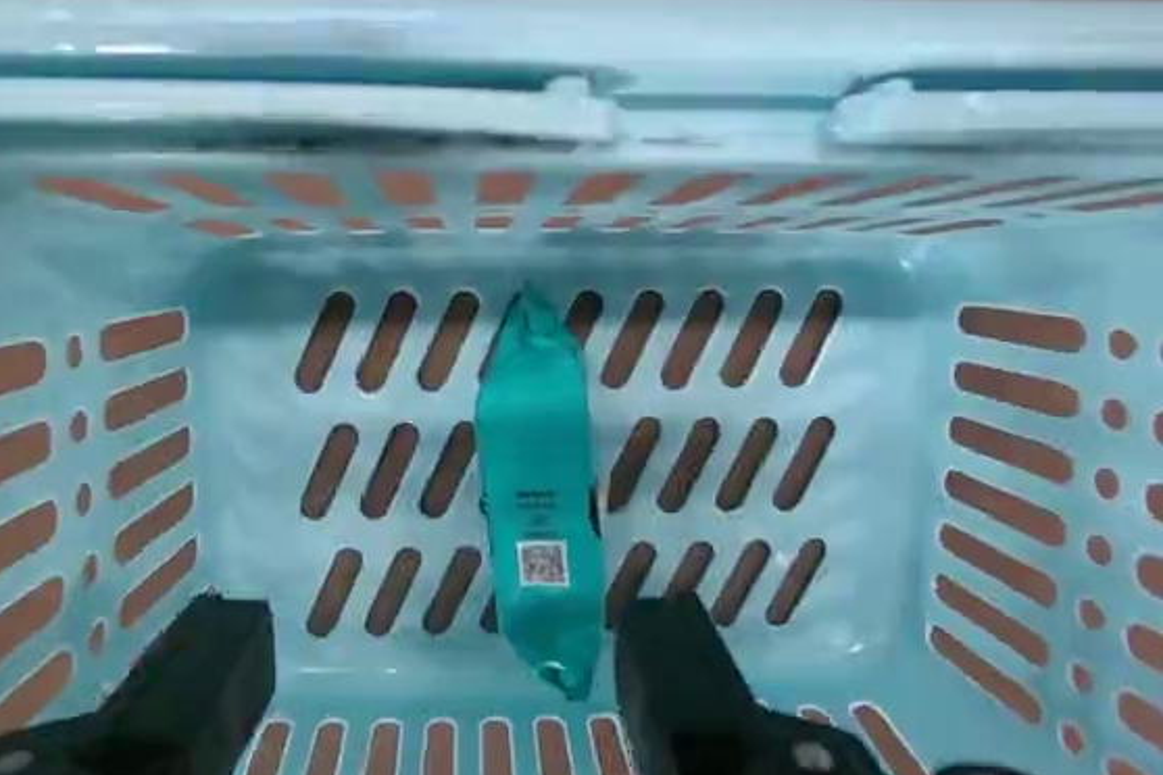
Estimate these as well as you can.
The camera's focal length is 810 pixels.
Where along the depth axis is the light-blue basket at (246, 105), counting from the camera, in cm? The camera is 10.6 cm from the light-blue basket at (246, 105).
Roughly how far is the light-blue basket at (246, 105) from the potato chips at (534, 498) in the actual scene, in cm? Approximately 16.9 cm.
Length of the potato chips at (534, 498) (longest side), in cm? Maybe 13.0 cm.
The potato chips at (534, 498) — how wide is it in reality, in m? About 0.035 m across.
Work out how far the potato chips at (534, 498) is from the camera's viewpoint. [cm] 25.0 cm.
